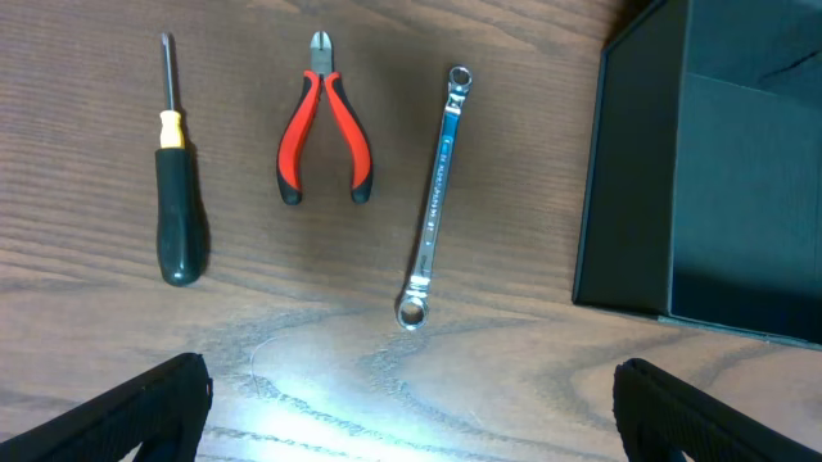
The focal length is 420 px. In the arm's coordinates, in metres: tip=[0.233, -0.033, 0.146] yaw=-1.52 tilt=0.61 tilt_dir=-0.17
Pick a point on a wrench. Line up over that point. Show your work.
Wrench: at (412, 303)
Spot straight below the gripper: (372, 323)
Error right in the image: about 0.024 m
Error up in the image: about 0.012 m
Image right, in the arm's axes = (cos(yaw), sin(yaw)) = (cos(-1.52), sin(-1.52)) = (0.051, -0.999)
Image up, in the arm's axes = (-sin(yaw), cos(yaw)) = (0.999, 0.051)
Move = error right * image right + error up * image up = 0.024 * (0.051, -0.999) + 0.012 * (0.999, 0.051) = (0.013, -0.023) m
Goal = tip + move = (0.233, -0.033) + (0.013, -0.023) = (0.246, -0.056) m
Distance to move = sqrt(0.013^2 + (-0.023)^2) = 0.026 m
Already lined up (within 0.02 m)? 0.026 >= 0.02, so no
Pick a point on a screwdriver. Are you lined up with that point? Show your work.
Screwdriver: at (181, 222)
Spot straight below the gripper: (372, 323)
Error right in the image: about -0.104 m
Error up in the image: about 0.054 m
Image right, in the arm's axes = (cos(yaw), sin(yaw)) = (cos(-1.52), sin(-1.52)) = (0.051, -0.999)
Image up, in the arm's axes = (-sin(yaw), cos(yaw)) = (0.999, 0.051)
Move = error right * image right + error up * image up = -0.104 * (0.051, -0.999) + 0.054 * (0.999, 0.051) = (0.049, 0.107) m
Goal = tip + move = (0.233, -0.033) + (0.049, 0.107) = (0.282, 0.074) m
Distance to move = sqrt(0.049^2 + 0.107^2) = 0.118 m
Lined up (within 0.02 m)? 0.118 >= 0.02, so no
